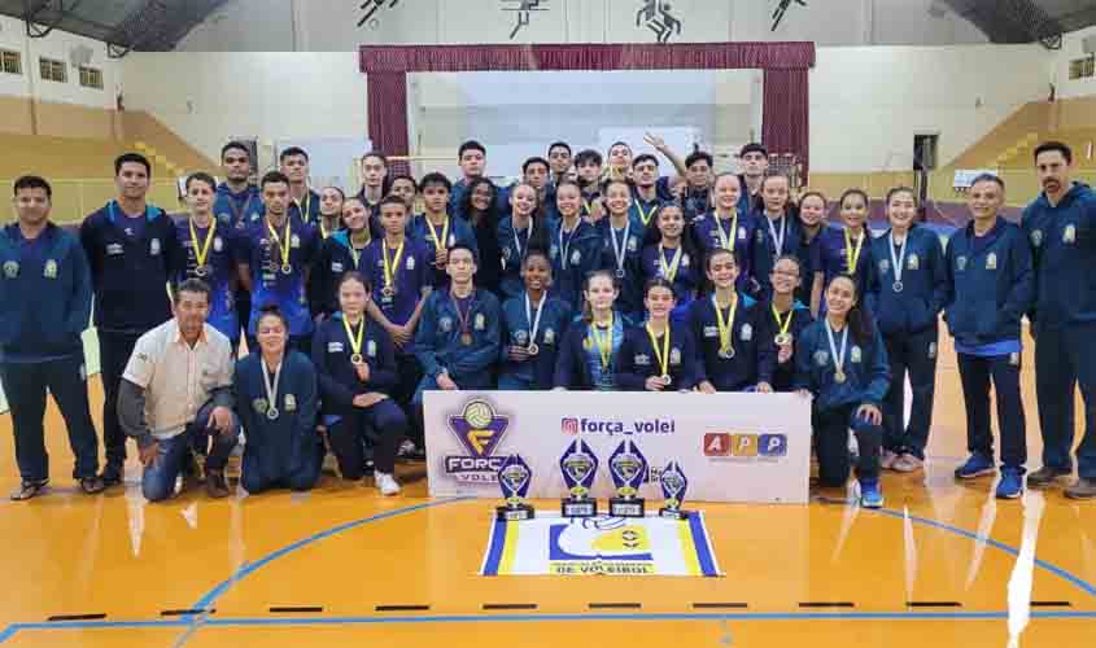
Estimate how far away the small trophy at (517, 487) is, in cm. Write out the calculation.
Edges: (515, 454), (515, 520)
Physical span ≈ 35.5 cm
Apparent span = 520 − 454 = 66 px
Focal length ≈ 860 px
Depth = focal length × physical span ÷ apparent span = 860 × 35.5 ÷ 66 = 462.6 cm
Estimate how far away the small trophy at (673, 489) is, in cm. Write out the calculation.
Edges: (674, 461), (673, 517)
Physical span ≈ 29.9 cm
Apparent span = √((674 − 673)² + (517 − 461)²) = 56 px
Depth = focal length × physical span ÷ apparent span = 860 × 29.9 ÷ 56 = 459.2 cm
